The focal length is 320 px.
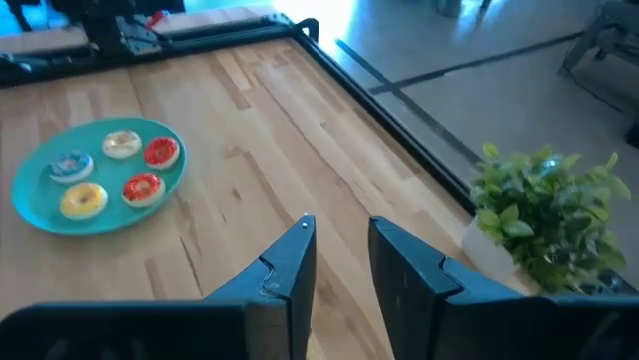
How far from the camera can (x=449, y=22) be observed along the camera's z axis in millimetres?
3180

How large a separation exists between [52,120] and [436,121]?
205.4cm

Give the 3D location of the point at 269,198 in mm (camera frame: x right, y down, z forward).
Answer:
(-66, 27, 446)

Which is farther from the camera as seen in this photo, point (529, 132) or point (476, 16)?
point (476, 16)

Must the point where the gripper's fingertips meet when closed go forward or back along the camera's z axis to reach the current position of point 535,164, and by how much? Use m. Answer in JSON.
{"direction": "forward", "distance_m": 0.220}

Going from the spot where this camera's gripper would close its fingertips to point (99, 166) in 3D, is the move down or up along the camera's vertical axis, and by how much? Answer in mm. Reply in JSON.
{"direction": "up", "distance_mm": 35}

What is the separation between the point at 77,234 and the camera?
0.355m

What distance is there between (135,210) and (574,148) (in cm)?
260.3

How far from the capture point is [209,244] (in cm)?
39.1

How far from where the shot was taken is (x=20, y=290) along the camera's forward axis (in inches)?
13.10

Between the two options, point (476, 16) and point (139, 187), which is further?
point (476, 16)

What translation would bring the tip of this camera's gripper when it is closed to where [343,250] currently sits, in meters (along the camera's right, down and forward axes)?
(0.023, 0.071, 0.297)

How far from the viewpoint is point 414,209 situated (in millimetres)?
462

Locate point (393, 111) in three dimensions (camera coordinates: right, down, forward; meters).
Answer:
(0.507, -0.446, 2.157)

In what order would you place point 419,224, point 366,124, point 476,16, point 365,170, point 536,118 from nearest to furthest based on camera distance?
point 419,224, point 365,170, point 366,124, point 536,118, point 476,16

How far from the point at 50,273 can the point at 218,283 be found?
0.179 metres

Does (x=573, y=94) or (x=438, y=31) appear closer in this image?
(x=573, y=94)

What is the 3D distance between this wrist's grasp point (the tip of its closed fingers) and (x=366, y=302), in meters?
0.288

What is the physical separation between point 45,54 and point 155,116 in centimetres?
25.3

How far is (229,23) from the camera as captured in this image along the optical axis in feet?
2.370

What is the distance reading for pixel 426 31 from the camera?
299.6 cm

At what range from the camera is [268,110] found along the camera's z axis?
0.567 metres

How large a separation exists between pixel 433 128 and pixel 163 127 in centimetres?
190.3

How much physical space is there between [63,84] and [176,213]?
360 mm

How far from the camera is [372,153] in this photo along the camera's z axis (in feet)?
1.724

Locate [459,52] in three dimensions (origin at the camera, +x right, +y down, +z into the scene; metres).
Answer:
(1.235, -1.094, 2.804)

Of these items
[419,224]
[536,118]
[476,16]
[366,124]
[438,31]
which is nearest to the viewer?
[419,224]
